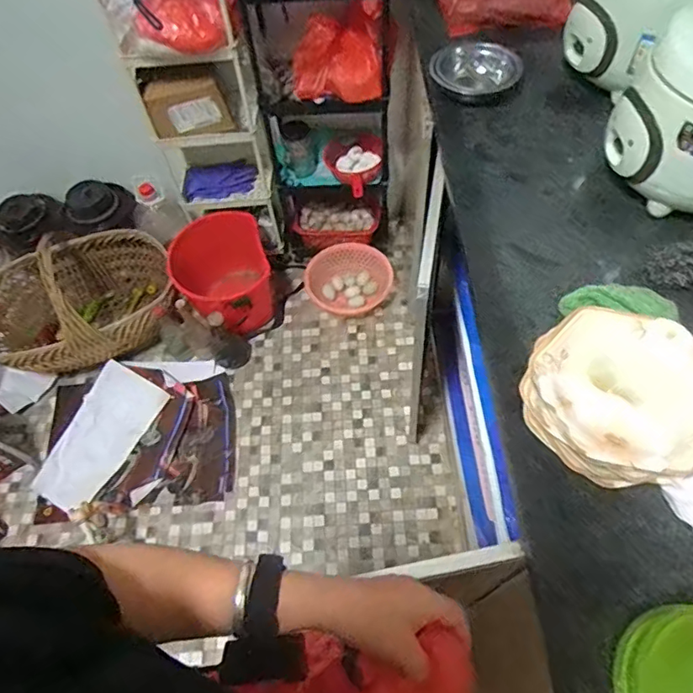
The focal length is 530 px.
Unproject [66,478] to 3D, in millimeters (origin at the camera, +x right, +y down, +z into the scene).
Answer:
(-763, 361, 1440)

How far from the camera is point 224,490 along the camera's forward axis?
141.3 centimetres

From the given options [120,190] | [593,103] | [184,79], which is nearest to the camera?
[593,103]

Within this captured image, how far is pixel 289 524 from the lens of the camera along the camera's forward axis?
4.484 feet

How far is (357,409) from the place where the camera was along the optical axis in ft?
5.001

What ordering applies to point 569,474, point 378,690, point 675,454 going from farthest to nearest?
point 569,474 > point 675,454 > point 378,690

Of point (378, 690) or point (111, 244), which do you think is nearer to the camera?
point (378, 690)

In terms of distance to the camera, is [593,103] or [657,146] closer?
[657,146]

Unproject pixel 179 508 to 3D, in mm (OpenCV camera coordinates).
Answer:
(-441, 428, 1396)

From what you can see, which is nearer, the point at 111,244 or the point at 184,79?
the point at 184,79

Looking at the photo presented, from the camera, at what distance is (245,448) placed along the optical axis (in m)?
1.491

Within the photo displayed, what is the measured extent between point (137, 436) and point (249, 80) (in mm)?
981

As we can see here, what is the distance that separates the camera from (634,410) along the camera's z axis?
0.586 m

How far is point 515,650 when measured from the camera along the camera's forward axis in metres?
1.173

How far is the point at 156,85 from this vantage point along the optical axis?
125.3 centimetres

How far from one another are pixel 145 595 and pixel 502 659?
105.3cm

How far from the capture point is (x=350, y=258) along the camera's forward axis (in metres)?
1.725

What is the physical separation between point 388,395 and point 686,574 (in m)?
1.020

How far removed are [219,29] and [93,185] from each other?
63.7cm

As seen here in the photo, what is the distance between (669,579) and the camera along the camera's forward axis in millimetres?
553

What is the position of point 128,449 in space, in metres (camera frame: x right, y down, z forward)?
(-0.606, 0.286, 1.467)

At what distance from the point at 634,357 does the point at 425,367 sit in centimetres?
89.0

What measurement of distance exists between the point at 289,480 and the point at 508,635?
639 mm
